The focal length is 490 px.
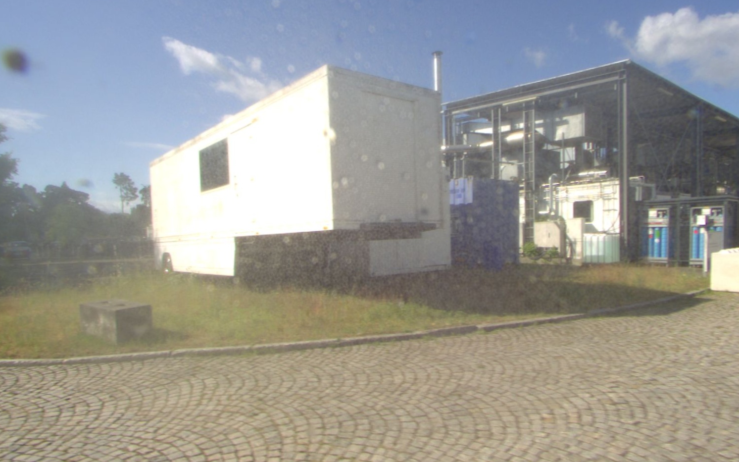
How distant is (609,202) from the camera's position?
17828 millimetres

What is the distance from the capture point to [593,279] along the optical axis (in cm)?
1073

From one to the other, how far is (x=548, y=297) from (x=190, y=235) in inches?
357

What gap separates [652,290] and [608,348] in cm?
506

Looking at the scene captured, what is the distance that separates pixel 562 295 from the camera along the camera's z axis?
898cm

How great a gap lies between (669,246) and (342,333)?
571 inches

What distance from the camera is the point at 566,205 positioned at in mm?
19046

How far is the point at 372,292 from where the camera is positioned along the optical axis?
31.8 ft

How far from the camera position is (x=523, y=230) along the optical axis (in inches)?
788

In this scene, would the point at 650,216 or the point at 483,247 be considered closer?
the point at 483,247

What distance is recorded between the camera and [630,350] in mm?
5599

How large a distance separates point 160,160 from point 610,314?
12.9 meters

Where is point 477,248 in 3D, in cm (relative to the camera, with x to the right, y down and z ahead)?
(330, 53, 1476)

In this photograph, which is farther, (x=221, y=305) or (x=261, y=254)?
(x=261, y=254)

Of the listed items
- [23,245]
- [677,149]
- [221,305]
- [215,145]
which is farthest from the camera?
[23,245]

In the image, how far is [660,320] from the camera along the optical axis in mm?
7371

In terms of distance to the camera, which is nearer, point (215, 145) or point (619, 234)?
point (215, 145)

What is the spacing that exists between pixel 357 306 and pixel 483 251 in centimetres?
799

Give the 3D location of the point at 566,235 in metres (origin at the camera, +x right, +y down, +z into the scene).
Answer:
(7.77, 0.18, 18.91)

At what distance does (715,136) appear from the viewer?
31.6 m

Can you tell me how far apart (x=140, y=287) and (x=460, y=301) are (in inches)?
305

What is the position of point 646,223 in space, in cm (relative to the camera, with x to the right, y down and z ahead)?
(977, -26, 1690)

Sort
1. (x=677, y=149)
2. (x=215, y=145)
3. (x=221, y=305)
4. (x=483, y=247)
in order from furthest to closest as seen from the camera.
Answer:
(x=677, y=149) → (x=483, y=247) → (x=215, y=145) → (x=221, y=305)
